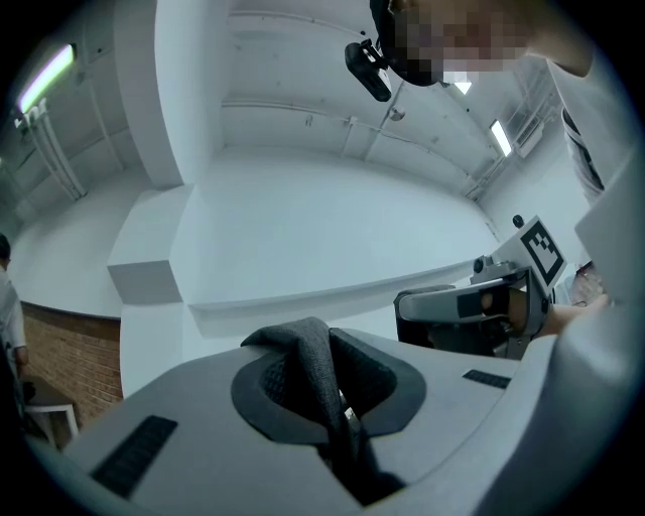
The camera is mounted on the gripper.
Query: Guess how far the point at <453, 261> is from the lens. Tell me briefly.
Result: I'd say 1.32 metres.
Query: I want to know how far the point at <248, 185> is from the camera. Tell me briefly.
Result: It's 1.13 metres away.
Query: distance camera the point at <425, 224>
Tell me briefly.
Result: Roughly 1.50 metres from the viewpoint.
